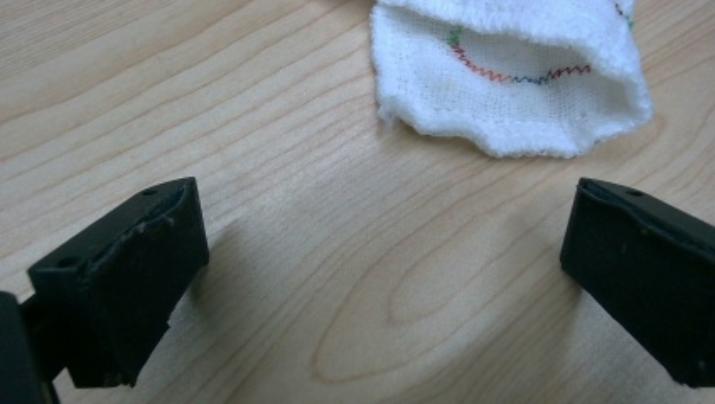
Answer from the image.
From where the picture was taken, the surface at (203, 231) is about 8.5 centimetres away.
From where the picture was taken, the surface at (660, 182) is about 10.2 centimetres away.
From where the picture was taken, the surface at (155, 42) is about 12.2 centimetres away.
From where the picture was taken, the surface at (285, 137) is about 10.7 centimetres away.
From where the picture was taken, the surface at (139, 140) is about 10.7 centimetres away.
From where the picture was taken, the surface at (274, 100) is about 11.3 centimetres away.
